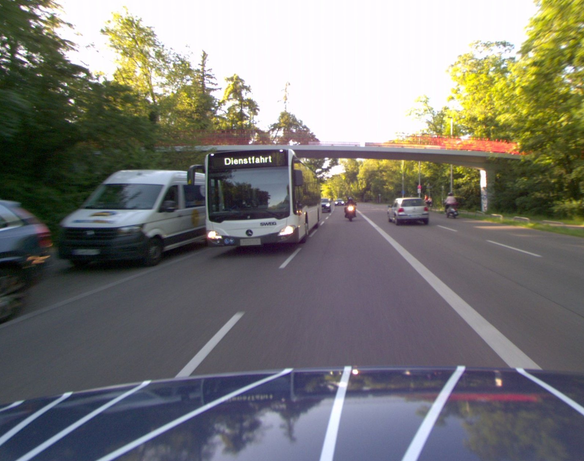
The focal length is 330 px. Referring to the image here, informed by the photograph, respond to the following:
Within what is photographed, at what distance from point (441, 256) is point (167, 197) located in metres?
7.57

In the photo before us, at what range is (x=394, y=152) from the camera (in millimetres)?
27259

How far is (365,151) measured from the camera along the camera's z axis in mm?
27468

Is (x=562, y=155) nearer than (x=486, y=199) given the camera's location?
Yes

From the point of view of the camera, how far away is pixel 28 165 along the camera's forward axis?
477 inches

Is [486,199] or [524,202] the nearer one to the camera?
[524,202]

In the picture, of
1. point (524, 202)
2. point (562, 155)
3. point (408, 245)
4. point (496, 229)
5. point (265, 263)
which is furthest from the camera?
point (524, 202)

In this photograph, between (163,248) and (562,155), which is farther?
(562,155)

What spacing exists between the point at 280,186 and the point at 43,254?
5.13m

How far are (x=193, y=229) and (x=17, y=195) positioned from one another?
461cm

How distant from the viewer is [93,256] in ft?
27.1

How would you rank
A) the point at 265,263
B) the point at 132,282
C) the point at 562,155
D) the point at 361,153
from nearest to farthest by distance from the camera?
1. the point at 132,282
2. the point at 265,263
3. the point at 562,155
4. the point at 361,153

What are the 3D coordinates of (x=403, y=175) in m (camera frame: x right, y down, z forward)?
(23.41, -11.44, 65.91)

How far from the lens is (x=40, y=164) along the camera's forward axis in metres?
12.4

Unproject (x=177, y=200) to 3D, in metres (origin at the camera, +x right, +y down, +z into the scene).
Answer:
(-3.11, -0.91, 10.16)

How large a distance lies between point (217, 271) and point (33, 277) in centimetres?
345

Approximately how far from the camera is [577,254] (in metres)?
7.55

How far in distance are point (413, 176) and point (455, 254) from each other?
2280 inches

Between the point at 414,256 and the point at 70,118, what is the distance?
35.5ft

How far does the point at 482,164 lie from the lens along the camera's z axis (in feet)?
90.5

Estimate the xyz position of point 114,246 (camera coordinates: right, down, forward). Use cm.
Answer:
(-380, 32, 831)

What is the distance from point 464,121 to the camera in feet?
139

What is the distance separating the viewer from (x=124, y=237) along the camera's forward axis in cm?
847
